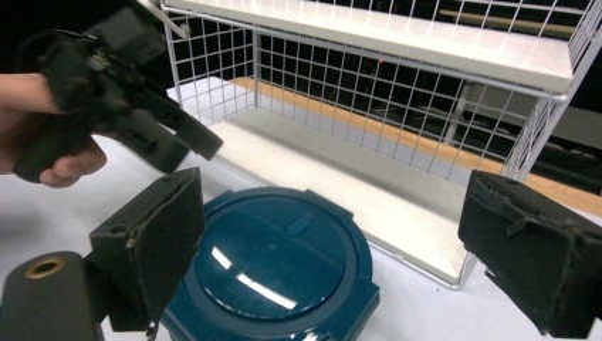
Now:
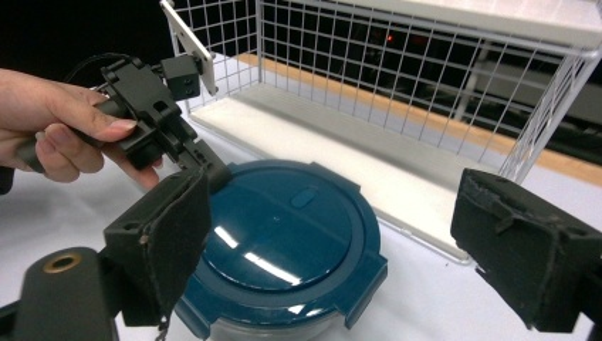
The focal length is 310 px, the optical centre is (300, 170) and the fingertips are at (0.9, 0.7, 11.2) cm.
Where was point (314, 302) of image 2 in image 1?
[308, 330]
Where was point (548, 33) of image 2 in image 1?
[523, 77]
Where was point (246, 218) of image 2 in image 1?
[243, 245]
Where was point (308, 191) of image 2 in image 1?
[303, 218]
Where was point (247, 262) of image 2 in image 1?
[244, 288]
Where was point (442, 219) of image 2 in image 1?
[434, 244]
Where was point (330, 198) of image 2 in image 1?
[324, 225]
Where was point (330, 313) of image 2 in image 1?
out of view
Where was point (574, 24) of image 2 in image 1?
[544, 71]
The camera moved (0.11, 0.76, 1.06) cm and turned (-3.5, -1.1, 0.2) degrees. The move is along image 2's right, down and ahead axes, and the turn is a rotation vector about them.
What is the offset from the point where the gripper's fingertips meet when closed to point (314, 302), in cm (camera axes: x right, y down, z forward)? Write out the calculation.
In image 1: (308, 330)
Lens distortion: small
Without the rotation = (308, 330) rotated by (3.5, 1.1, -0.2) degrees = (314, 307)
Parallax in y = 307 - 302 = 5 px, too small to triangulate
Depth by eye ≈ 17.4 cm
Right of the camera = (x - centre x) * depth / focal length = (314 - 300) * 17.4 / 310 = 0.8 cm
Down from the camera = (y - centre y) * depth / focal length = (302 - 170) * 17.4 / 310 = 7.4 cm
From the fingertips = (right, down, depth) - fingertips = (0.8, 7.4, 17.4) - (0.9, 0.7, 11.2) = (-0.1, 6.7, 6.2) cm
Would closing now pinch that exact spot? no
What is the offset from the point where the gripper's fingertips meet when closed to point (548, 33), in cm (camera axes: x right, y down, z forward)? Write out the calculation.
In image 1: (523, 77)
Lens distortion: small
Without the rotation = (523, 77) rotated by (3.5, 1.1, -0.2) degrees = (537, 54)
Parallax in y = 54 - 33 = 21 px
Pixels from centre = 54 - 170 = -116 px
Depth = (focal length * move down - pixels from centre * move ahead) / parallax = (310 * 0.76 - (-116) * 1.06) / 21 = (235.6 - (-122.96)) / 21 = 358.56 / 21 = 17.1 cm
Right of the camera ≈ 13.9 cm
Down from the camera ≈ -7.6 cm
From the fingertips = (right, down, depth) - fingertips = (13.9, -7.6, 17.1) - (0.9, 0.7, 11.2) = (13.0, -8.3, 5.9) cm
Would closing now pinch that exact spot? no
